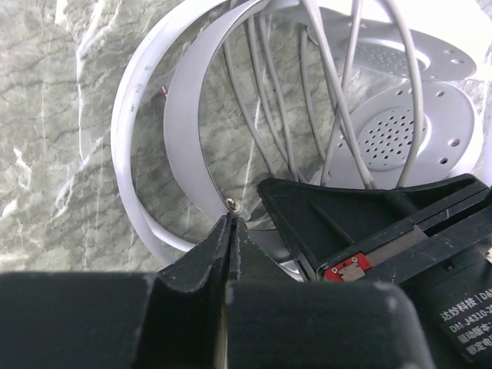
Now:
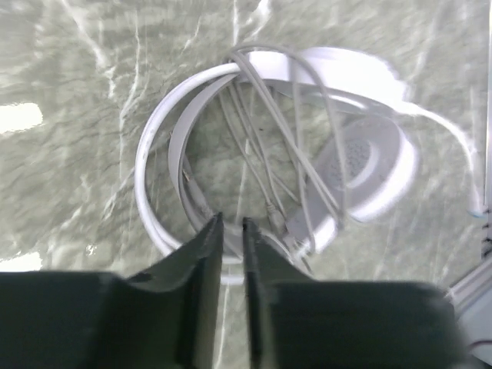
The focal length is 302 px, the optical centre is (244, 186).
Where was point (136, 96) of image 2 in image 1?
[102, 24]
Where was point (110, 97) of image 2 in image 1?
[58, 21]
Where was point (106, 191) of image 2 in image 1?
[59, 172]
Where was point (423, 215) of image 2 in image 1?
hidden
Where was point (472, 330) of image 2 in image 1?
hidden
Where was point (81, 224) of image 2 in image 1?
[19, 223]
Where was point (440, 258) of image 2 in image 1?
hidden
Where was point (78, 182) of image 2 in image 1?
[11, 159]
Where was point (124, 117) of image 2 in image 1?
[83, 57]
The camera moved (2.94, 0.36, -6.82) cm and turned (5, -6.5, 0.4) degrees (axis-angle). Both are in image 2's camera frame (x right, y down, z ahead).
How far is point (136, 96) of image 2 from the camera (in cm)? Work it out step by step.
Match in image 1: (102, 24)
Lens distortion: small
Corrected for the turn = (102, 24) rotated by (-5, 6.5, -0.4) degrees = (146, 63)
Disparity in y = 63 - 96 = -33 px
Pixels from centre = 63 - 186 = -123 px
Depth = (focal length * move down - pixels from centre * move ahead) / disparity = (302 * 0.36 - (-123) * (-6.82)) / (-33) = (108.72 - 838.86) / (-33) = -730.14 / (-33) = 22.1 cm
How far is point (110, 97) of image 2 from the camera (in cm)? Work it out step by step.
Match in image 1: (58, 21)
Lens distortion: small
Corrected for the turn = (58, 21) rotated by (-5, 6.5, -0.4) degrees = (108, 63)
Disparity in y = 63 - 97 = -34 px
Pixels from centre = 63 - 186 = -123 px
Depth = (focal length * move down - pixels from centre * move ahead) / disparity = (302 * 0.36 - (-123) * (-6.82)) / (-34) = (108.72 - 838.86) / (-34) = -730.14 / (-34) = 21.5 cm
